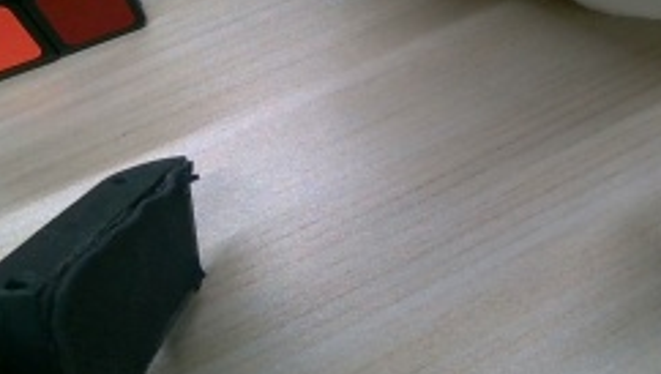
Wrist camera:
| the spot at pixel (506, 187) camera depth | 4.1 inches |
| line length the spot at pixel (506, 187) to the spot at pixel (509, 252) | 0.5 inches |
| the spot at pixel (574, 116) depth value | 4.3 inches |
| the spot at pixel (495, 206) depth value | 4.1 inches |
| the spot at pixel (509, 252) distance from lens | 3.9 inches |
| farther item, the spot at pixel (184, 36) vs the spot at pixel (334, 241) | the spot at pixel (184, 36) |
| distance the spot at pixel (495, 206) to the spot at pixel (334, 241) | 1.2 inches |
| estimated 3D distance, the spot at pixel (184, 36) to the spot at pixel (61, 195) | 1.6 inches |
